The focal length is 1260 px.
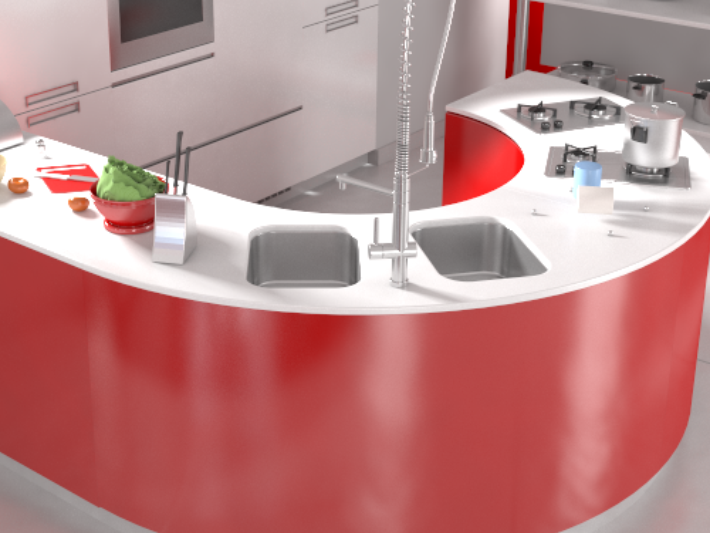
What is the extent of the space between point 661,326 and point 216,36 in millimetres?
2522

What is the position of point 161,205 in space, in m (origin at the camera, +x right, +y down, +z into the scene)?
(-0.52, -0.17, 3.39)

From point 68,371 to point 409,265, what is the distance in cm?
103

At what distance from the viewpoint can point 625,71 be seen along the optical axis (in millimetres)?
6661

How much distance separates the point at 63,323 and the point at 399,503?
41.7 inches

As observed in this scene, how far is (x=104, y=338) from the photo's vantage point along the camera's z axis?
11.4 ft

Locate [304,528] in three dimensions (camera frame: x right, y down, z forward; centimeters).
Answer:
(-14, 70, 348)

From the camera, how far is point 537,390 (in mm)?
3419

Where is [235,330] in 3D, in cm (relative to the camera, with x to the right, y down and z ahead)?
(-31, 16, 326)

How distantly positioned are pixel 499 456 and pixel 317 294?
685 millimetres

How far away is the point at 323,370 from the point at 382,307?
0.23 metres

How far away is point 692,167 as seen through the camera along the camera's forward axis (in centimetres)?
414

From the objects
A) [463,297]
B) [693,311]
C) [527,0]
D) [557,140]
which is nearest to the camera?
[463,297]

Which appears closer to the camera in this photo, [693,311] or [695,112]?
[693,311]

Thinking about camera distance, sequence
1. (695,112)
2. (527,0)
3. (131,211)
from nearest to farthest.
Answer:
1. (131,211)
2. (695,112)
3. (527,0)

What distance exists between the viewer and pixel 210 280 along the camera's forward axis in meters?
3.32

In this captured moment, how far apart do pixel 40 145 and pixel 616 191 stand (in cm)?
187

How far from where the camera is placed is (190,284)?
3294 millimetres

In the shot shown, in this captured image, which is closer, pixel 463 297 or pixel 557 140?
pixel 463 297

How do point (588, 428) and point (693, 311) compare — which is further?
point (693, 311)

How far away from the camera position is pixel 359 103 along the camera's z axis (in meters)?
6.34

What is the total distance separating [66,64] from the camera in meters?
4.72

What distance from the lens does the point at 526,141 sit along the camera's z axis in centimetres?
434
